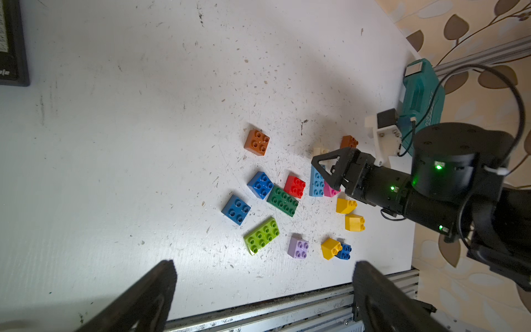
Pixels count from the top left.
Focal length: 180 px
**How far ahead along the tool axis is the green long brick located at (266, 232) from the TCP?**
17.6 cm along the approach axis.

**Does the end effector need a leftward or rightward shift to align with the blue brick located at (236, 210)?**
Going by the photo, left.

**What is the forward (approach-axis) distance from the jaw tips to the blue brick located at (236, 210)?**
About 16.4 cm.

